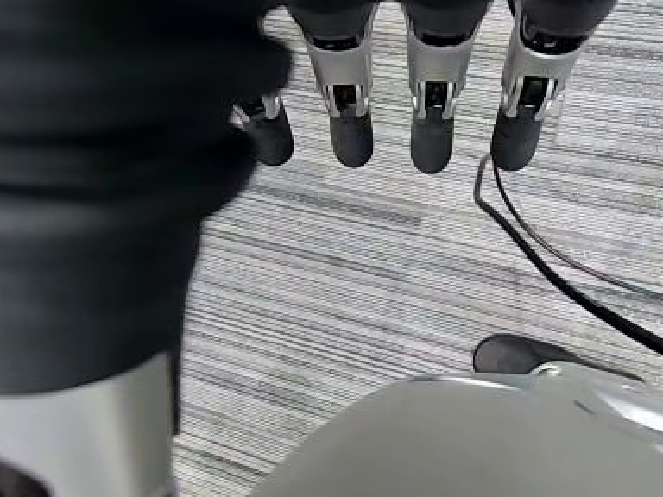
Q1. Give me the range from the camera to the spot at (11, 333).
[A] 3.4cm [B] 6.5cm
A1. B

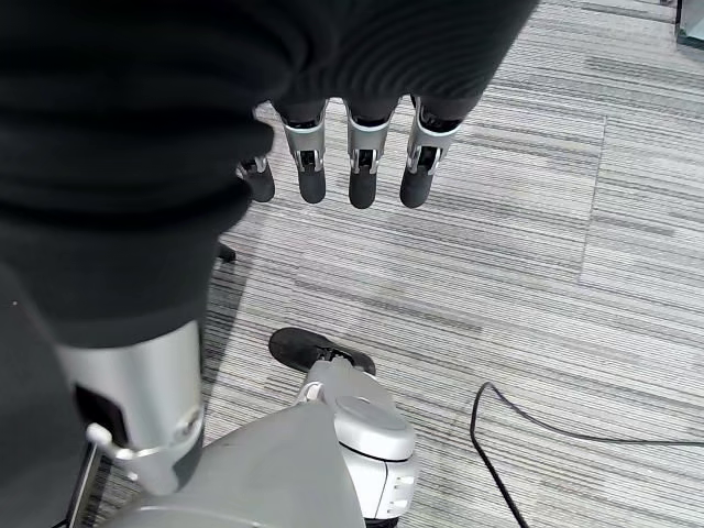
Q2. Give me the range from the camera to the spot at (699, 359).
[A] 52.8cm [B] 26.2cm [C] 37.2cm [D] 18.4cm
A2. A

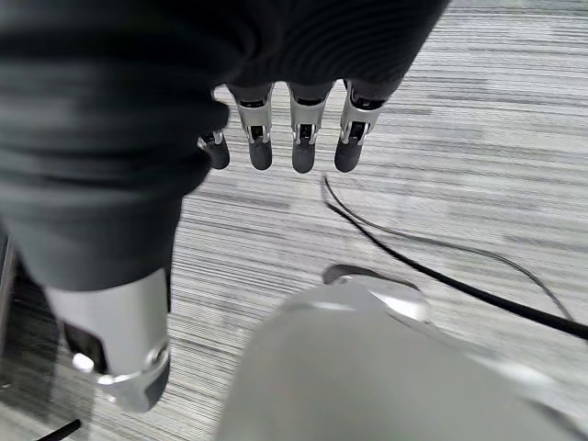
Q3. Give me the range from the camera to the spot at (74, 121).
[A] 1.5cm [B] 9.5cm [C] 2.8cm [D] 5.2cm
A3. D

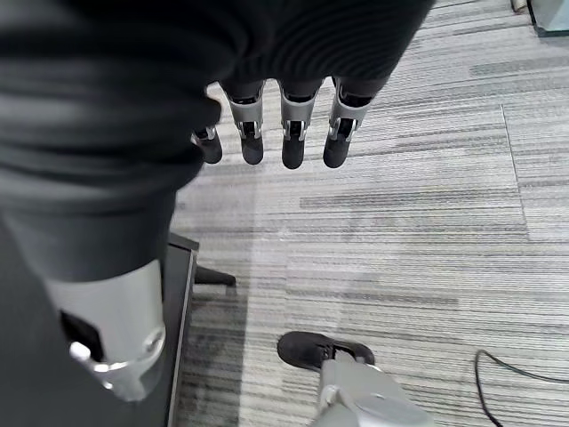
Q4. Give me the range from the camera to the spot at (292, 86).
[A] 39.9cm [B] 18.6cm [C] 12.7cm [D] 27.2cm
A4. C

